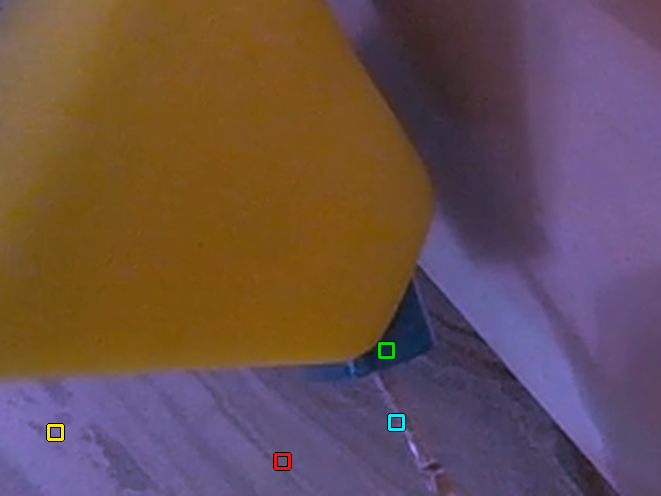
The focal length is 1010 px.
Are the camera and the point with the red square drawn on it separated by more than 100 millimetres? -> yes
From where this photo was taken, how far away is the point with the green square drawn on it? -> 84 millimetres
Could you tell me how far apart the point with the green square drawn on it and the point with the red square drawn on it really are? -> 67 millimetres
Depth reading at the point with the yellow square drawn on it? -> 158 millimetres
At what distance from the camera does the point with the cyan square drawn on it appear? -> 144 millimetres
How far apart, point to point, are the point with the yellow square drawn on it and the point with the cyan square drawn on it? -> 52 millimetres
